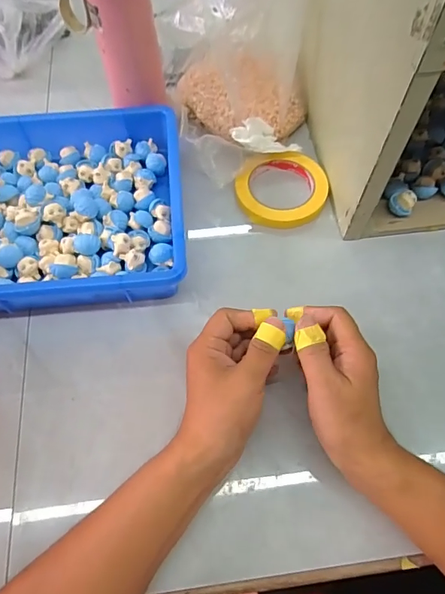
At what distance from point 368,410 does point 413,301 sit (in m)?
0.185

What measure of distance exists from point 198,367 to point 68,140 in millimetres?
351

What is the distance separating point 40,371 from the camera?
431 millimetres

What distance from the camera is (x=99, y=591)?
0.297 metres

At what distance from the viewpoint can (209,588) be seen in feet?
1.162

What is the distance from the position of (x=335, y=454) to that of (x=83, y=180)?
41.0 cm

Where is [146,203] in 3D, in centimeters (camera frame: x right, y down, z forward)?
(-8.8, -10.8, 50.1)

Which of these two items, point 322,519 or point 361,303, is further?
point 361,303

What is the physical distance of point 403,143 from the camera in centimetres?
37.5

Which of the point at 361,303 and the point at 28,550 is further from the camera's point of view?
the point at 361,303

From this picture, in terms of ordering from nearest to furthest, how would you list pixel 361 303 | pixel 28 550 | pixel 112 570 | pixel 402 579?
1. pixel 112 570
2. pixel 28 550
3. pixel 361 303
4. pixel 402 579

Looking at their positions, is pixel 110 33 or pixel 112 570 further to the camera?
pixel 110 33

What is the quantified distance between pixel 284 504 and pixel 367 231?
30.1 centimetres

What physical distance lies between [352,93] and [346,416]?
12.33 inches

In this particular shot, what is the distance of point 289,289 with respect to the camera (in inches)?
18.62

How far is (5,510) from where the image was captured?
0.374 m

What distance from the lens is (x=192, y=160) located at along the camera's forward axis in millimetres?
503

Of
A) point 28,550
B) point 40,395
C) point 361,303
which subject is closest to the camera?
point 28,550

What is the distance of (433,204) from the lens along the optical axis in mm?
506

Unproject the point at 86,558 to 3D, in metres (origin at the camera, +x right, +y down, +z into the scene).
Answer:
(-0.095, 0.183, 0.303)

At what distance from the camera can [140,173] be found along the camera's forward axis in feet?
1.711

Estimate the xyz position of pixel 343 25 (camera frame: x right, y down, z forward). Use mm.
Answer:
(122, -275, 437)

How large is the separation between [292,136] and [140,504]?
0.472 metres
